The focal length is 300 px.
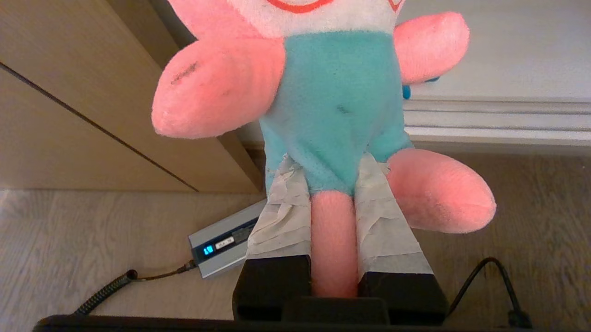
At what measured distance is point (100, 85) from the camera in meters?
0.333

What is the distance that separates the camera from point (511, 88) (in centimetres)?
71.0

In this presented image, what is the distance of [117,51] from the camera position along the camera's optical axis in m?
0.281

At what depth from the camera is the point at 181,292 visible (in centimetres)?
70.1

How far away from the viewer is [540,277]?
2.129ft

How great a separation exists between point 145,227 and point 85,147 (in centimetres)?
31.8

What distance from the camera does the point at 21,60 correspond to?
0.300m

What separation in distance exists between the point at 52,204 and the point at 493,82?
117.1cm

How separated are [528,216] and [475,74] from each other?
358 millimetres

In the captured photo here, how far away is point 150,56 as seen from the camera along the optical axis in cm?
28.6

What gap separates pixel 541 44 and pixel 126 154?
971 mm

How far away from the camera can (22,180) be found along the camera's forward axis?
0.710m

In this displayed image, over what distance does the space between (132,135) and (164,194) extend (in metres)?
0.365

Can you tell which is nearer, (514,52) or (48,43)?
(48,43)

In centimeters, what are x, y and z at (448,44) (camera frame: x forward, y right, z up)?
(14.8, 7.5, 6.2)

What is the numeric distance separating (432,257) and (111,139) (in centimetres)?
67.8

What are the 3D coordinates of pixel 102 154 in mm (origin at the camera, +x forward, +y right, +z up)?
(531, -342, 28)

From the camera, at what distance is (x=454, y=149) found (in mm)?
749

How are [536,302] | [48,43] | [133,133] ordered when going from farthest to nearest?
[536,302] → [133,133] → [48,43]

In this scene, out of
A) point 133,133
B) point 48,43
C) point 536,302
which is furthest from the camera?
point 536,302

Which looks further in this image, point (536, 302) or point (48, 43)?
point (536, 302)

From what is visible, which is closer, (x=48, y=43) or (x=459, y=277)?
(x=48, y=43)

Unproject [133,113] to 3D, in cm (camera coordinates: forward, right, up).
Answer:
(38.9, -21.0, 7.3)
